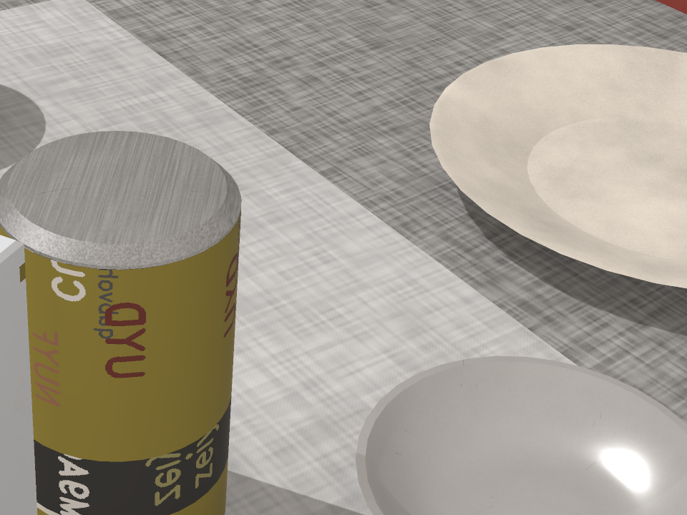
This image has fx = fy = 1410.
How far is it from the point at <614, 506> over to the can at pixel <127, 321>? No need to be exact.
Answer:
Around 187 mm
Let me know the depth of the can at pixel <127, 321>. No need to be exact.
Answer:
Around 363 mm
So how far away from us is the point at <614, 506> in this picture? No need to be exact.
Answer:
Around 462 mm
Could you estimate how much farther the point at <539, 233> is from the camera than the point at <368, 491>? No need to be exact.
Answer:
Around 144 mm
How far is the point at <551, 239> from where the picture was taken? No need to be exact.
Answer:
Around 568 mm
Can you tell how far the point at <232, 362> is from the camera? No need to be exact.
Answer:
Around 408 mm
How far away does the point at <498, 490> sit from the point where this was shot? No need to be exact.
Answer:
Around 464 mm
How far off is the point at <454, 442> from whoever took this picture? No need to be exact.
Answer:
Around 476 mm
